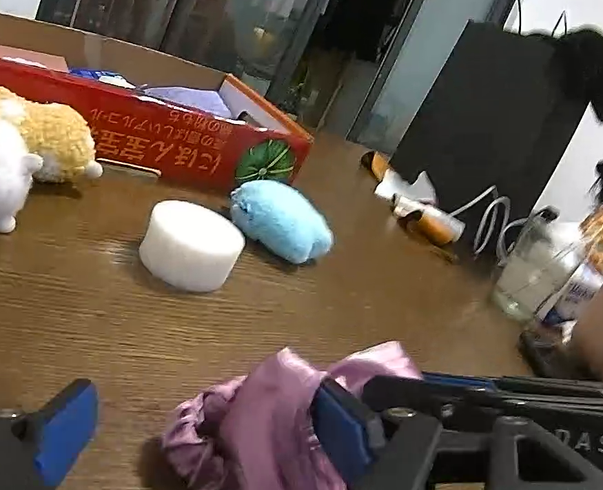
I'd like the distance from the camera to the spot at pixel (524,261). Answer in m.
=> 0.560
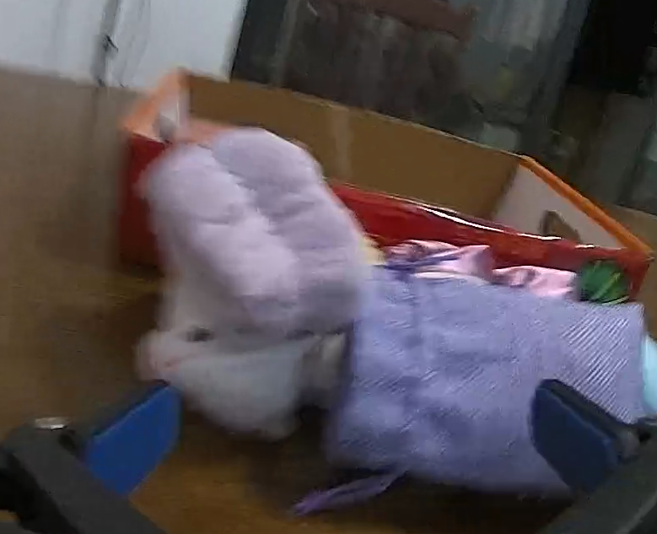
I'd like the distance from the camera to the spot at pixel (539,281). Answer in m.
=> 0.335
